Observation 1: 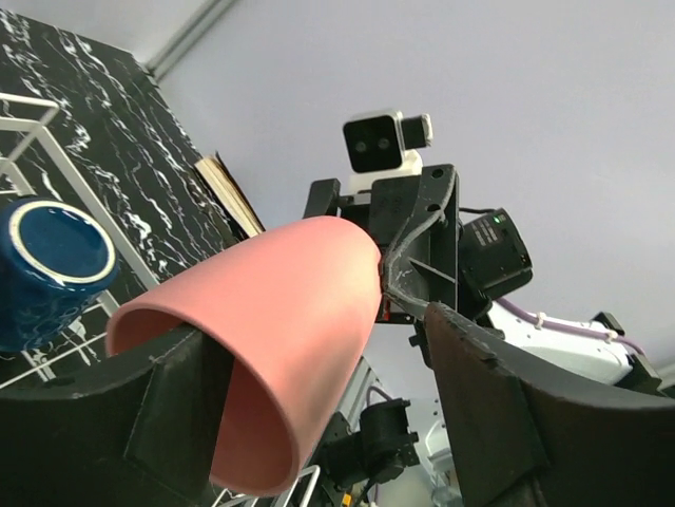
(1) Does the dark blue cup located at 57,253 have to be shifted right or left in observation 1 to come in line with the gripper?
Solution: right
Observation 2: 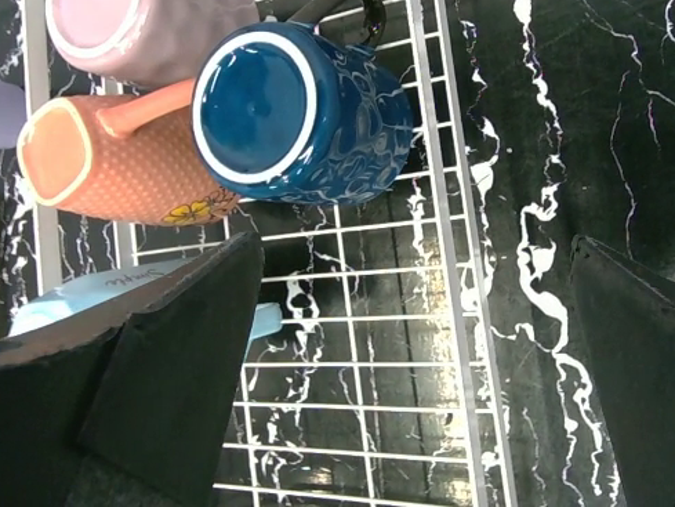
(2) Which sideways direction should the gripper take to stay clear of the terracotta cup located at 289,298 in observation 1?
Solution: right
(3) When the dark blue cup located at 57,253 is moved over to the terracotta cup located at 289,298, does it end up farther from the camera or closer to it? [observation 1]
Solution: closer
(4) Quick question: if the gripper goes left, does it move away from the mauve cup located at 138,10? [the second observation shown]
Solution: no
